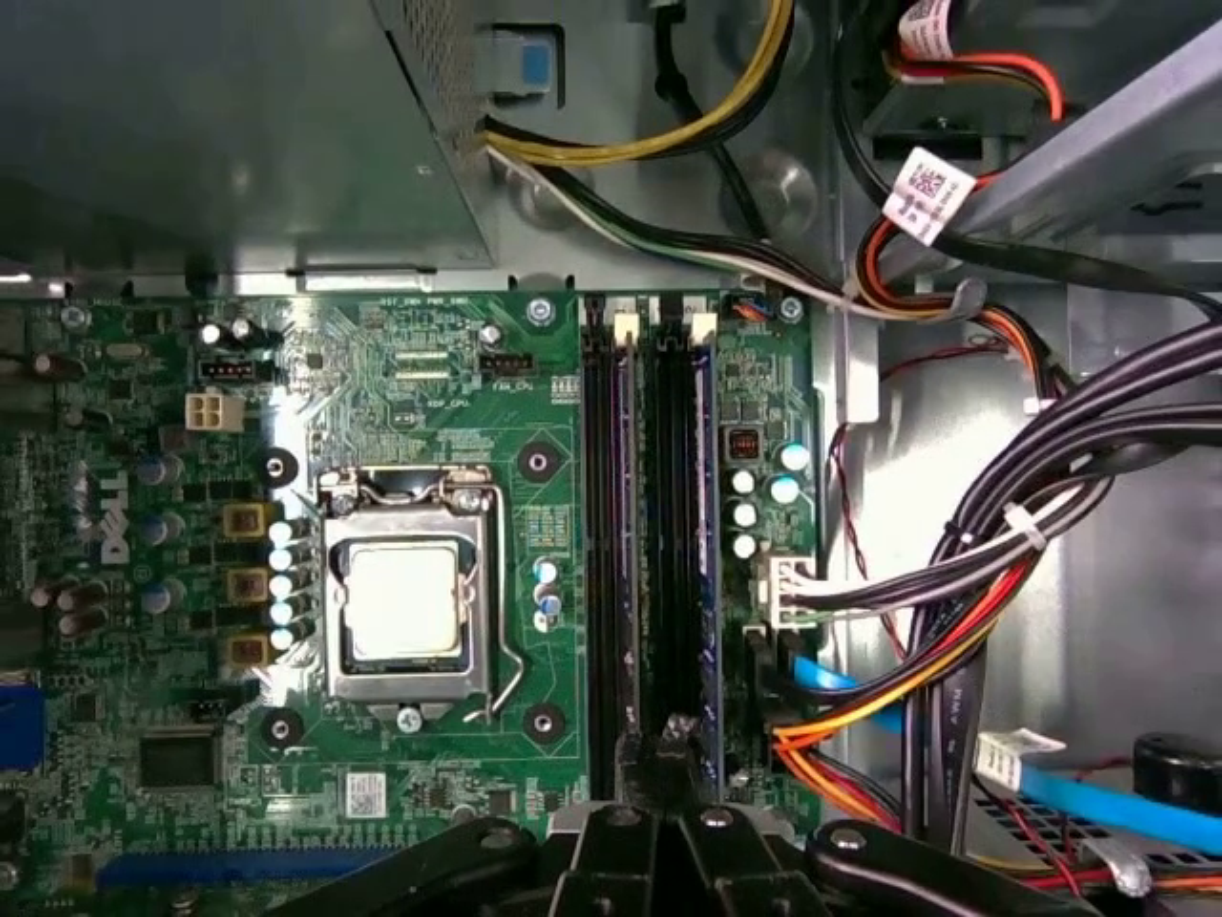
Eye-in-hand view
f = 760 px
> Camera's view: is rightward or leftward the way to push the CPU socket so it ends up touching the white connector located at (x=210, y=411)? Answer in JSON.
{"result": "leftward"}
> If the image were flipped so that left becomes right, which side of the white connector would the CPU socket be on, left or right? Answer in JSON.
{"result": "left"}
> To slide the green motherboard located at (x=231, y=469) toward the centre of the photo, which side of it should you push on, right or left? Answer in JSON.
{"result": "left"}
